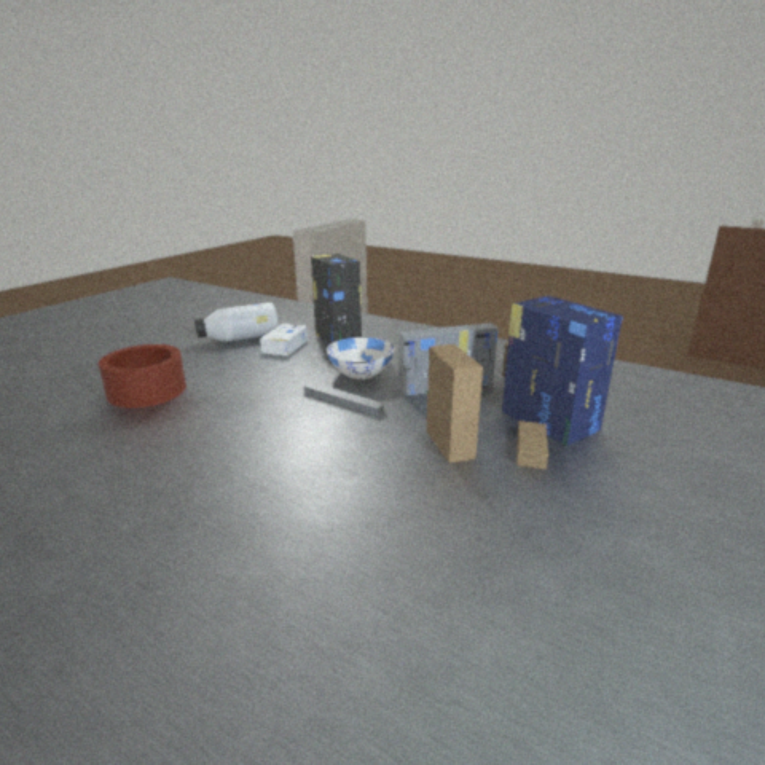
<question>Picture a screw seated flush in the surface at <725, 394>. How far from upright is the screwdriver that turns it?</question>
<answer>0°.</answer>
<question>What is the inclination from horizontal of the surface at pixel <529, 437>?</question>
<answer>0°.</answer>
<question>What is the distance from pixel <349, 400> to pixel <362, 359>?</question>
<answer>136 mm.</answer>
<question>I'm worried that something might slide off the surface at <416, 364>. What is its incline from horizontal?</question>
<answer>90°.</answer>
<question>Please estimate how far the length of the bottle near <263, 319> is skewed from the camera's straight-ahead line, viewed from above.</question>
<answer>64°.</answer>
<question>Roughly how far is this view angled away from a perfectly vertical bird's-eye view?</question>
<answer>66°.</answer>
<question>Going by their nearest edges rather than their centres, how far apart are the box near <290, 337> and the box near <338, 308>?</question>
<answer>21 mm.</answer>
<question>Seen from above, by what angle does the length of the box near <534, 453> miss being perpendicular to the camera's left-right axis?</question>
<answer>14°.</answer>
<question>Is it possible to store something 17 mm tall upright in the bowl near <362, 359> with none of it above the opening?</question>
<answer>Yes.</answer>
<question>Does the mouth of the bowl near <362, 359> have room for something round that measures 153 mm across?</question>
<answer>No.</answer>
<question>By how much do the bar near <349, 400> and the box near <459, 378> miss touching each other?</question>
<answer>69 mm.</answer>
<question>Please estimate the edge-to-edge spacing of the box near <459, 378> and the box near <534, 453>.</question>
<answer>42 mm.</answer>
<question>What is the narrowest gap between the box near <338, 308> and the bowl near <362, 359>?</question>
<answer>64 mm.</answer>
